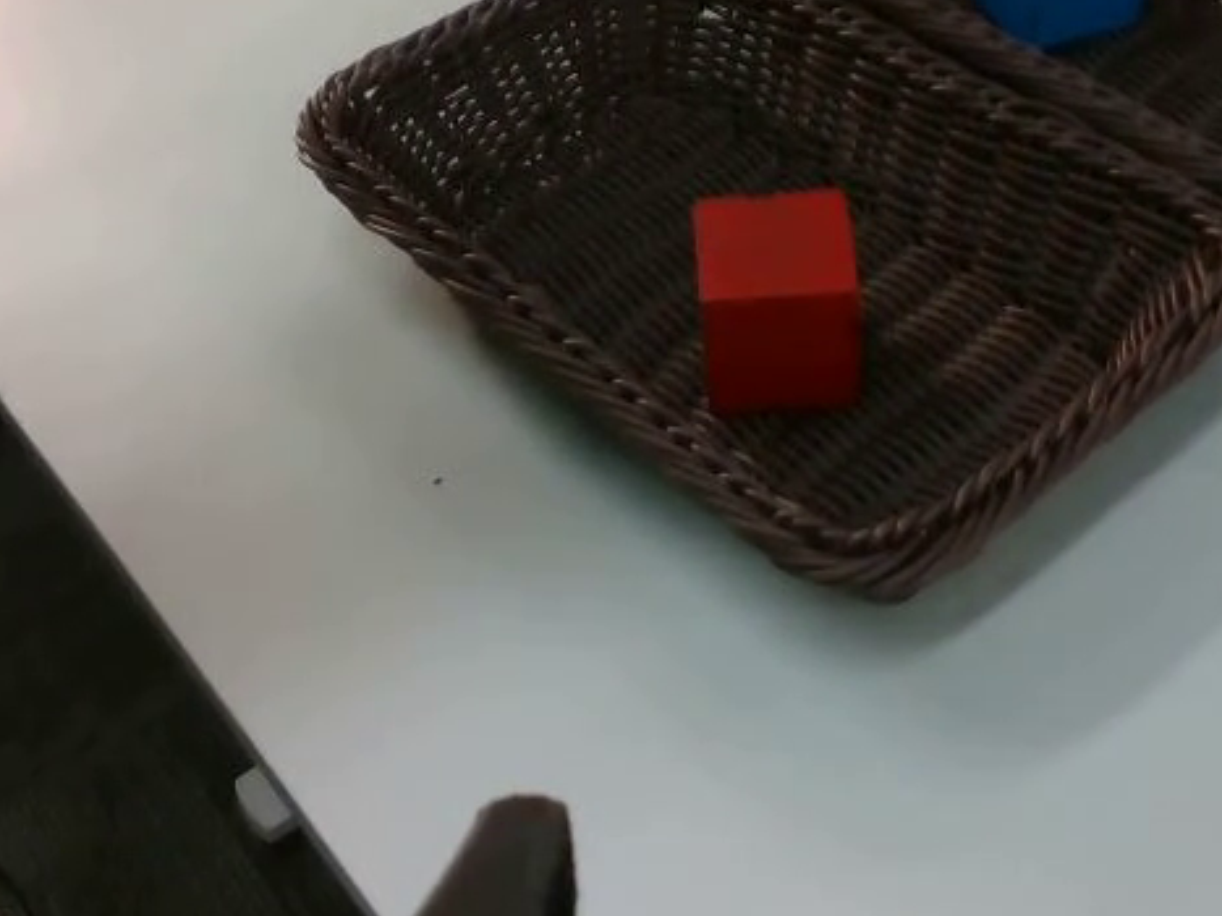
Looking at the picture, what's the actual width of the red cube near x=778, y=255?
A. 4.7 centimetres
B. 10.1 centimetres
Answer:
A.
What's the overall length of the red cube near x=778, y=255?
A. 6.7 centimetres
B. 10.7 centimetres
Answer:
A.
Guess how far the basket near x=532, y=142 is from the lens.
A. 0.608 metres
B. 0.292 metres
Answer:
A.
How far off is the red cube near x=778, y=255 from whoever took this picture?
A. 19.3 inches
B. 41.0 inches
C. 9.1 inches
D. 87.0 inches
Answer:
A.
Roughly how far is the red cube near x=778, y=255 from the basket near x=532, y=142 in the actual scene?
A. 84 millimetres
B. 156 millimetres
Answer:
B.
